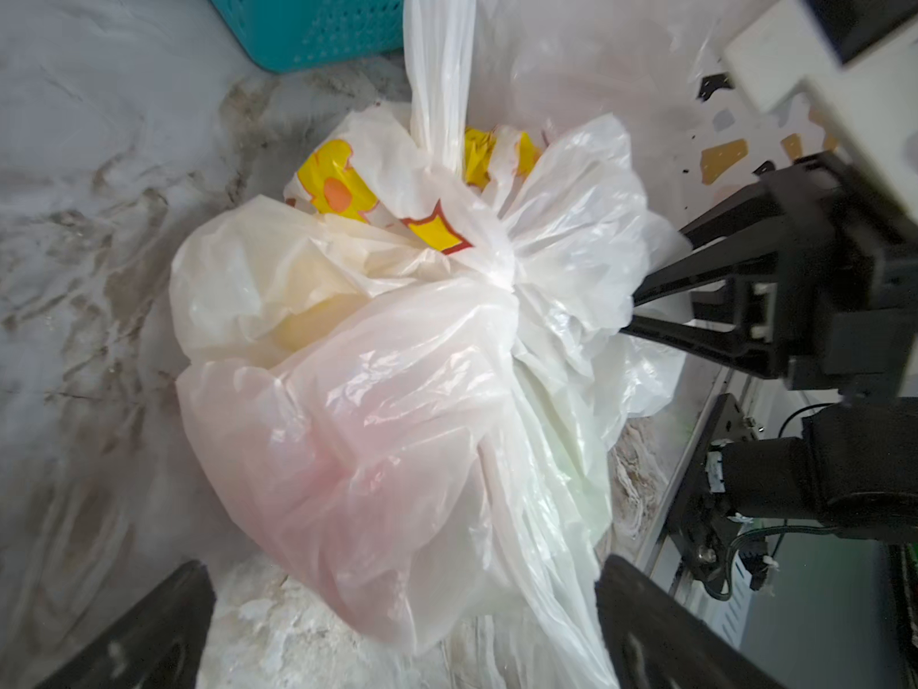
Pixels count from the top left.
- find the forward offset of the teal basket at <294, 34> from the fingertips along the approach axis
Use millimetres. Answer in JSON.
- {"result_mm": 190}
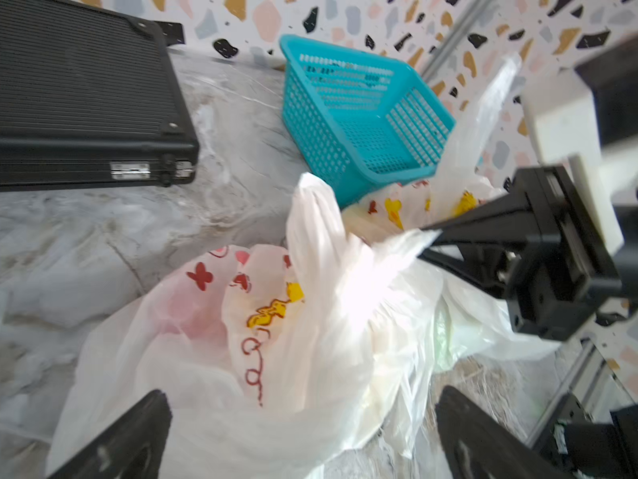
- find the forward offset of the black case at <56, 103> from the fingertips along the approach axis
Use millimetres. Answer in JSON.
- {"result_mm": 201}
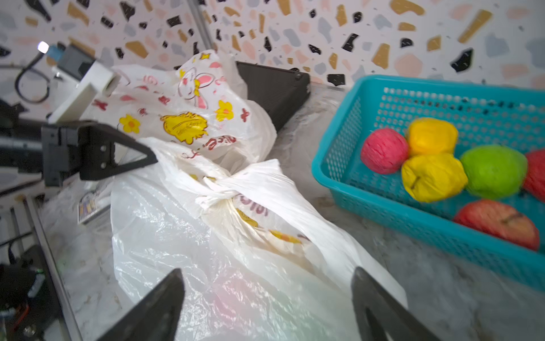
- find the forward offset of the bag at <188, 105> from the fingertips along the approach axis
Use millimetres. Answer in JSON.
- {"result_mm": 256}
